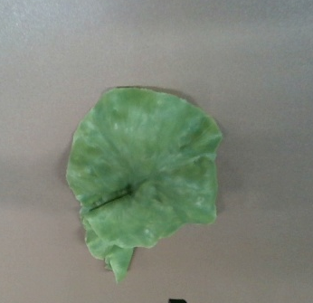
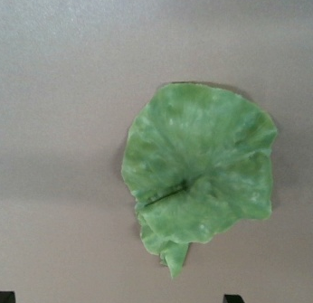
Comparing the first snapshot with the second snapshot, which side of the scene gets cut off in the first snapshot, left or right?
left

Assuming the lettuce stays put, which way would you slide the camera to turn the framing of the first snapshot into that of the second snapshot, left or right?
left

